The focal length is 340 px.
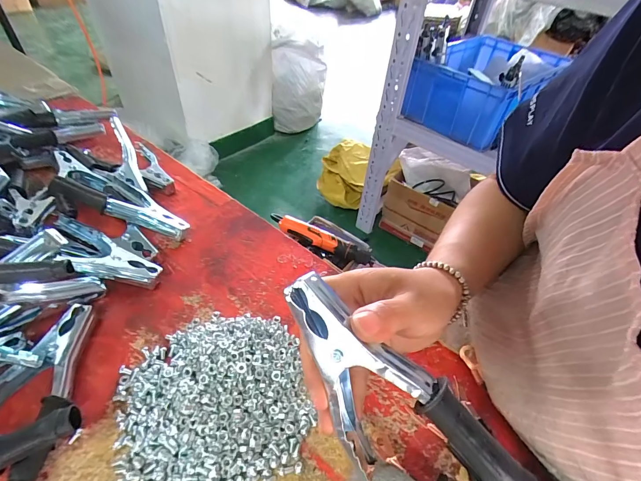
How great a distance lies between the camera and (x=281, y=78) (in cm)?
209.5

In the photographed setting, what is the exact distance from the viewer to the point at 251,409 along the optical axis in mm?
272

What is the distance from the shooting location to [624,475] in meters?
0.15

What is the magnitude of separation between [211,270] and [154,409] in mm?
157

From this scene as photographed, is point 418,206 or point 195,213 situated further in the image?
point 418,206

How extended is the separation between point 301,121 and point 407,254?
53.29 inches

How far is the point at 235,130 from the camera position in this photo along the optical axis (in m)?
2.26

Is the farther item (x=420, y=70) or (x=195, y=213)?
(x=420, y=70)

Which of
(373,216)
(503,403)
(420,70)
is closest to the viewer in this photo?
(503,403)

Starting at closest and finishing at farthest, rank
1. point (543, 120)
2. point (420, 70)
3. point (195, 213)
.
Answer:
point (543, 120)
point (195, 213)
point (420, 70)

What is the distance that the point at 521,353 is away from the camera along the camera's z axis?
263 millimetres

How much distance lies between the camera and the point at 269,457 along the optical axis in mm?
257

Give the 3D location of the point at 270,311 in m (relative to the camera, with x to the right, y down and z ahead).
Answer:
(-0.054, 0.075, 0.356)

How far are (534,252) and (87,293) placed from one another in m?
0.45

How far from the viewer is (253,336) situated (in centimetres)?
31.7

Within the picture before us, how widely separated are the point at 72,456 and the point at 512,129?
473mm

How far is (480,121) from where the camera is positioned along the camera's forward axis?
1.04 m

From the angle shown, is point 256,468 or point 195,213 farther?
point 195,213

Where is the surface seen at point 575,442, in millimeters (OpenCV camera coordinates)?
(141, 112, 186)

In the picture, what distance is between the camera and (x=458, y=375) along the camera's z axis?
0.32m

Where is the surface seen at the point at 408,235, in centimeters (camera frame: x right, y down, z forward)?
(42.0, -2.2, 160.2)

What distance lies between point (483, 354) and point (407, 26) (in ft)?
3.29

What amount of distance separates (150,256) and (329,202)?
1435 millimetres
